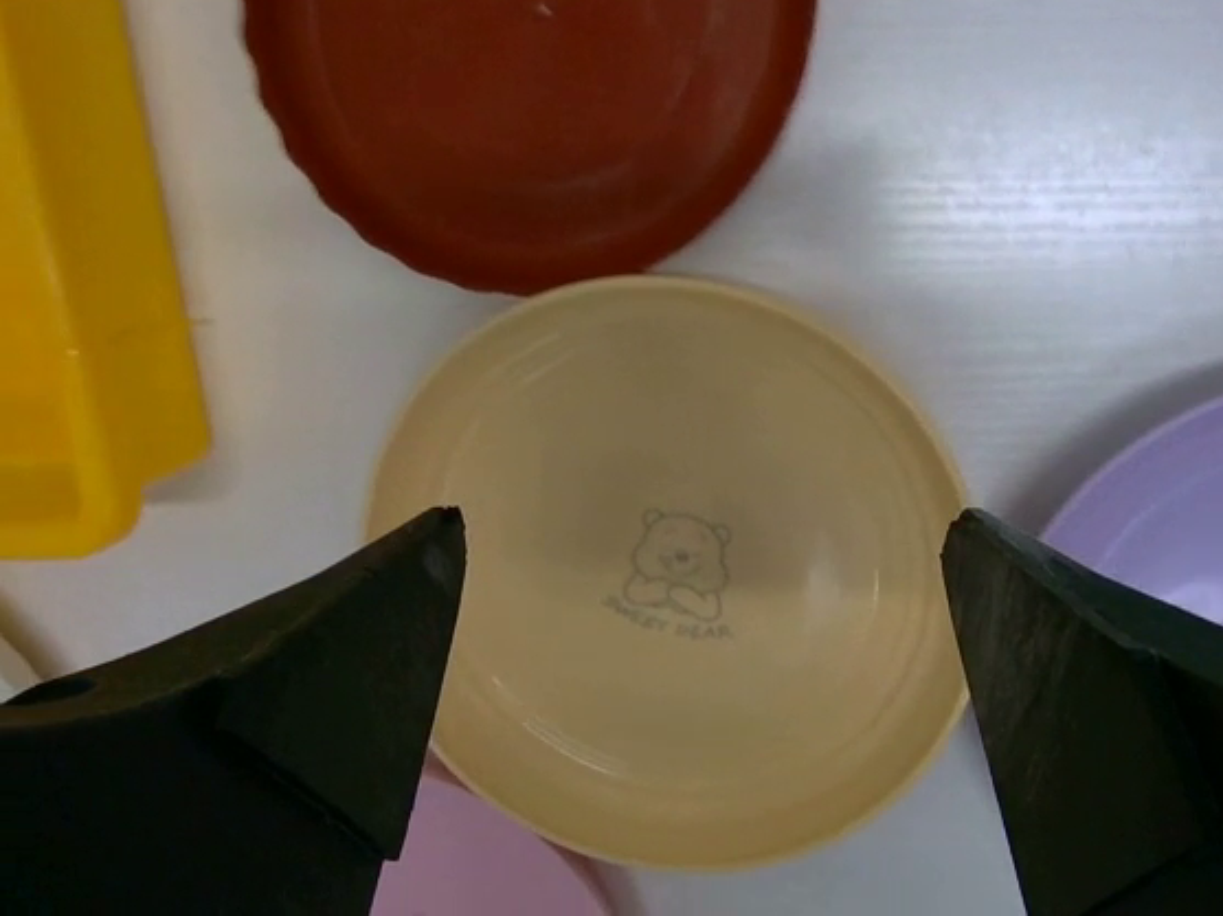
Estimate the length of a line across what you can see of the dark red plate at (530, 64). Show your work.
Real size ~ 16.5 cm
Opposite edges: (260, 76), (800, 76)
Size in pixels = 800 - 260 = 540 px
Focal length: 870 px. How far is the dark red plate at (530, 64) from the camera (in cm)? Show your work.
Depth = focal length * real size / size in pixels = 870 * 16.5 / 540 = 26.6 cm
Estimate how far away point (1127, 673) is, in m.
0.08
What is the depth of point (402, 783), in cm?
11.8
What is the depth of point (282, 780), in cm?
8.5
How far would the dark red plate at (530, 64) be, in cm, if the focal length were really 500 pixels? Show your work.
Depth = focal length * real size / size in pixels = 500 * 16.5 / 540 = 15.3 cm
